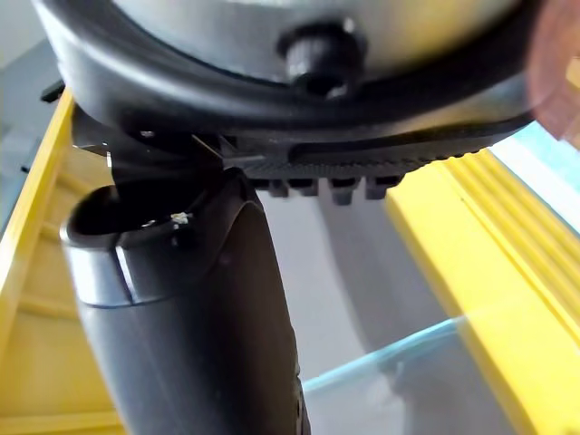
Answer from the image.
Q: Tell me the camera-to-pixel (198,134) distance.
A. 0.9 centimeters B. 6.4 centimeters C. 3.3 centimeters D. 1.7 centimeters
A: B
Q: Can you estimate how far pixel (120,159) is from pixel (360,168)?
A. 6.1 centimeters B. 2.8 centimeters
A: A
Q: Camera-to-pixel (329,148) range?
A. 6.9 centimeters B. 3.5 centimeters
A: A
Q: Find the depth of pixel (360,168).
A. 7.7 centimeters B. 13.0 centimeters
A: A
